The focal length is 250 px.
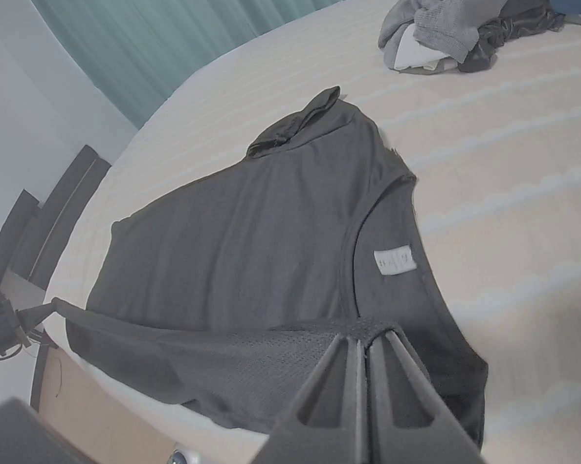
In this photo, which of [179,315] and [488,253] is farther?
[179,315]

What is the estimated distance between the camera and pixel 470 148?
0.647 feet

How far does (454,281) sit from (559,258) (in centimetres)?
8.2

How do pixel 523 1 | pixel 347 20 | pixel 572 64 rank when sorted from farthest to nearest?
1. pixel 347 20
2. pixel 523 1
3. pixel 572 64

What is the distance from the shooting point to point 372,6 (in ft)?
1.979

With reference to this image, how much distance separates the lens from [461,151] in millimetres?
202

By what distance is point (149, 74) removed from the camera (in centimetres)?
178.2

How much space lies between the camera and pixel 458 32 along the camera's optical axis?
0.207m

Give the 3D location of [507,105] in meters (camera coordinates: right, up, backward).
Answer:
(0.235, 0.139, -0.191)

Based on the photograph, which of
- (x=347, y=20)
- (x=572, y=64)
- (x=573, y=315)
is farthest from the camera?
(x=347, y=20)

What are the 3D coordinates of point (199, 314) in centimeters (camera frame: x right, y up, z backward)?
(-9.7, -8.5, -26.5)

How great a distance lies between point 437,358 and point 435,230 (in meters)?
0.101

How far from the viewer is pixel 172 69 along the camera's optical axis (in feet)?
5.591

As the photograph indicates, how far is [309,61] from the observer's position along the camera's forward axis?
520 millimetres

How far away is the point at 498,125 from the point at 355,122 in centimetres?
16.9

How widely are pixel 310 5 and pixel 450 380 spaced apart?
5.567 feet

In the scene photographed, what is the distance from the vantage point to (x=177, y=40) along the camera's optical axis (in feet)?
4.853

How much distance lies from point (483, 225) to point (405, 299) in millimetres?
87

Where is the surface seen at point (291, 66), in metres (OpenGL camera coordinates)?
(-0.016, 0.408, -0.560)

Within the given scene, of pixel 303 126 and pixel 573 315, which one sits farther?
pixel 303 126

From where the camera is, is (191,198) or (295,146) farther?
(191,198)

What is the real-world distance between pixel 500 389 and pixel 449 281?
82mm

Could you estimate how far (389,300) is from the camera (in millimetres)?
179
